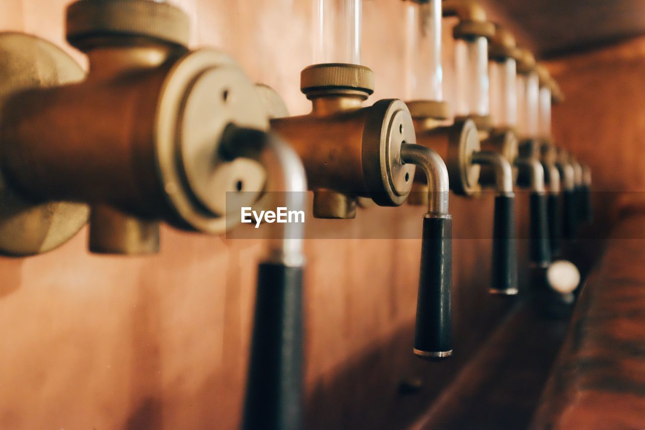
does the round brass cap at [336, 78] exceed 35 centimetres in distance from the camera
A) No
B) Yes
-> B
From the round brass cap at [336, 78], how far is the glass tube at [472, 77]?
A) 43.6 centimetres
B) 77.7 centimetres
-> A
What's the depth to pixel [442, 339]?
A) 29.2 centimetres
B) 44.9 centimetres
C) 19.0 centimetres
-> B
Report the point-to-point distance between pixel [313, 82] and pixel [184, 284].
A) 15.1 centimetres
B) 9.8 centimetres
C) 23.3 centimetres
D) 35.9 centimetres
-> A
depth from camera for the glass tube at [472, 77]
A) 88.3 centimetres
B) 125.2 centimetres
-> A
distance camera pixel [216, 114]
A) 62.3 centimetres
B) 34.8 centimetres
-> B
